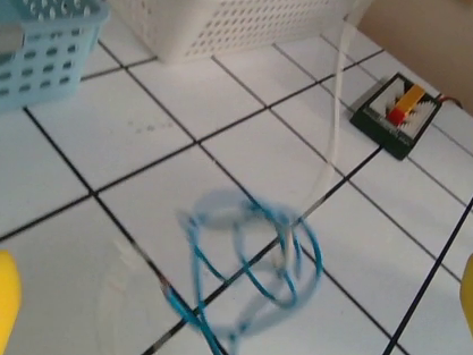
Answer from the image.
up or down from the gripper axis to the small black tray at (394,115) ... down
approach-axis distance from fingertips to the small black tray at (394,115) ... 35.7 centimeters
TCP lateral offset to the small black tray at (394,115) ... right: 16.8 centimeters
